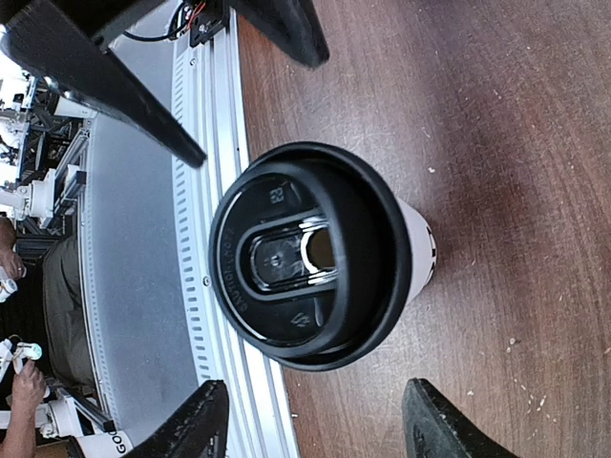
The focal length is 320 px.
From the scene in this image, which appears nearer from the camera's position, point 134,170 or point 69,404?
point 134,170

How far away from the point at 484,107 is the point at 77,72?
0.214 metres

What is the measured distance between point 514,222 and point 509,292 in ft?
0.138

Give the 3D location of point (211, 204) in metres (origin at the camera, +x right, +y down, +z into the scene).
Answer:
(-0.102, -0.022, 0.323)

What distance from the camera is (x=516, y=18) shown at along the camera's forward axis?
0.162 m

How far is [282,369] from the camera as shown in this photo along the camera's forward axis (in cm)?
26.1

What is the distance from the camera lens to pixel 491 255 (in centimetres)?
17.6

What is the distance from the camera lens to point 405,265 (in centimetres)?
9.8

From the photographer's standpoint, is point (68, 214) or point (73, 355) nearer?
point (73, 355)

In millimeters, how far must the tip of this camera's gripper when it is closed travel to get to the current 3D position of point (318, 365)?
16

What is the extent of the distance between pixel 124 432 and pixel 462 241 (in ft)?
2.166

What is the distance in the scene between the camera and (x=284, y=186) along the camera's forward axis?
0.111 metres

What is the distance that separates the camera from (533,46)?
15.8 centimetres

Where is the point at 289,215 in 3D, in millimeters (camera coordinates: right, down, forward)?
(-7, -4, 109)

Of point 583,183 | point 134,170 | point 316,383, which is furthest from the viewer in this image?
point 134,170

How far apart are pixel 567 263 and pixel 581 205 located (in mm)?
36

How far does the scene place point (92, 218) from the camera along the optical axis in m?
0.549

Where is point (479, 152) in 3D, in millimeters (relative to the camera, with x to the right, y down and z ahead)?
(107, -47, 182)

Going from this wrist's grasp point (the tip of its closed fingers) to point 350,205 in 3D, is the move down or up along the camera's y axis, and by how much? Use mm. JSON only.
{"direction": "up", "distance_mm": 61}

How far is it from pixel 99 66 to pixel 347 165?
84 millimetres

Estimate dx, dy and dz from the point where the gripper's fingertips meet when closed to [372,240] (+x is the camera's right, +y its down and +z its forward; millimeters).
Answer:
(18, -50, 7)

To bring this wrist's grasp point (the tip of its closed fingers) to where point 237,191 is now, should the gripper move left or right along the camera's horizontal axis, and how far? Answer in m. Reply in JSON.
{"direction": "left", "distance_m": 0.029}

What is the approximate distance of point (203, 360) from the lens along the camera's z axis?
0.320 meters

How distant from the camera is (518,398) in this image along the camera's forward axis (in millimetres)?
156

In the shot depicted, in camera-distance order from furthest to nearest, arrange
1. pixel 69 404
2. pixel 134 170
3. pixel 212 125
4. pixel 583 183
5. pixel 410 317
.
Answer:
1. pixel 69 404
2. pixel 134 170
3. pixel 212 125
4. pixel 410 317
5. pixel 583 183

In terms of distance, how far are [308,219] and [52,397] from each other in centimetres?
103.3
